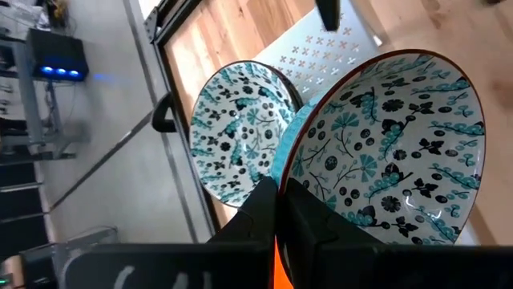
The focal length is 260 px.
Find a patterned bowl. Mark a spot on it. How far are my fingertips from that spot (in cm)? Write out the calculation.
Where the fingertips would meet: at (282, 192), depth ≈ 11.0 cm
Patterned bowl: at (248, 103), depth ≈ 24.2 cm
Ahead = object depth − fingertip depth = 24.2 − 11.0 = 13.2 cm
Right of the fingertips ≈ -1.9 cm
Down from the fingertips ≈ -6.0 cm
Distance = √(ahead² + right² + down²) = √(13.2² + (-1.9)² + (-6.0)²) = 14.6 cm
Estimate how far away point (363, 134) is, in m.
0.145
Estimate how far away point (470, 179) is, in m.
0.137
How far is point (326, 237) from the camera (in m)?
0.061
